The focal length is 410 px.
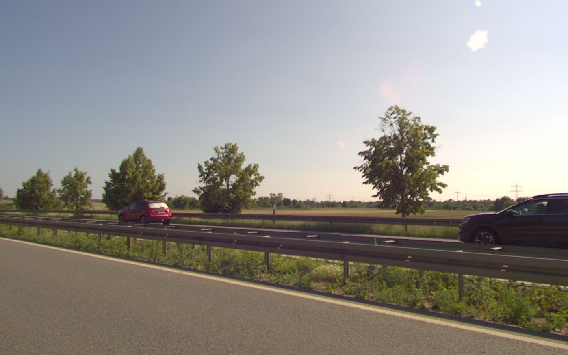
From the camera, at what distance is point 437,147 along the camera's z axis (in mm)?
22352

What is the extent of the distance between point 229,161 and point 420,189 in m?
16.7

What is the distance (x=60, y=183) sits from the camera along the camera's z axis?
51024 millimetres

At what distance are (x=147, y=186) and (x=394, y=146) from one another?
26806 millimetres

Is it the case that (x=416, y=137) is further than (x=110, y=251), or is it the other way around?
(x=416, y=137)

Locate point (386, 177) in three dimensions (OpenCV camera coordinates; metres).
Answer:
(5.35, -0.01, 20.98)

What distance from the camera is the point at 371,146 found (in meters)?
22.2

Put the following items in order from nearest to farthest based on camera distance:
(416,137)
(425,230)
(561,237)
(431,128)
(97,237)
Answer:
(561,237) → (97,237) → (425,230) → (416,137) → (431,128)

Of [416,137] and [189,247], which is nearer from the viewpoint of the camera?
[189,247]

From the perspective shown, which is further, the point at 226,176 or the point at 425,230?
the point at 226,176

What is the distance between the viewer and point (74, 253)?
37.4ft

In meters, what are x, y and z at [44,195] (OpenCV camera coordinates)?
(-37.37, 2.78, 63.47)

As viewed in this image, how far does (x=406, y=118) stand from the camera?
2280cm

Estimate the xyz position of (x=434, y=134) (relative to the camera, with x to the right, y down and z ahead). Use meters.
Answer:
(8.15, -2.24, 22.05)

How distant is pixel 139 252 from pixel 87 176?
151ft

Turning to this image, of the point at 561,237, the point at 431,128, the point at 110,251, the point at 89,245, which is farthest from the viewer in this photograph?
the point at 431,128

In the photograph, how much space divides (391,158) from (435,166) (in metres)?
2.95

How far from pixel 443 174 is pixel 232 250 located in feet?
52.4

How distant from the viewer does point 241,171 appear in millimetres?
32516

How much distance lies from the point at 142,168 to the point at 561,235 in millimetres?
37753

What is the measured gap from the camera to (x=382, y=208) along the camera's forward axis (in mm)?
22311

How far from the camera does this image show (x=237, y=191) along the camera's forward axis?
102ft

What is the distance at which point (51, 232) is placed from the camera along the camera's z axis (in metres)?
18.3
